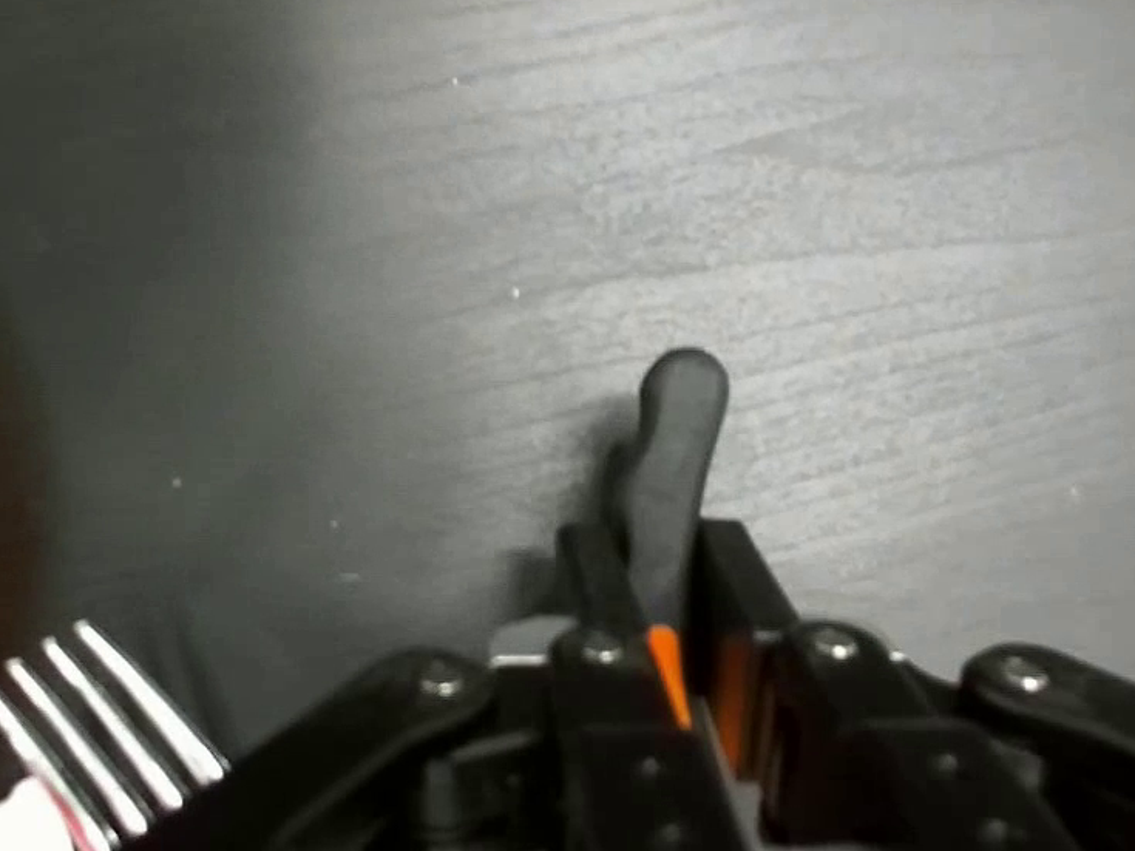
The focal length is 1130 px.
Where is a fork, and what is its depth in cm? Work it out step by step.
Pixel: (119, 762)
Endpoints: (32, 774), (158, 689)
Apparent size = √((158 − 32)² + (774 − 689)²) = 152 px
Physical size ≈ 2.2 cm
Distance from the camera = focal length × physical size / apparent size = 1130 × 2.2 / 152 = 16.4 cm
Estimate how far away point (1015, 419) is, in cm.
19.6
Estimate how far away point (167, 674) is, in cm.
18.7
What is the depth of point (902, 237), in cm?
19.8
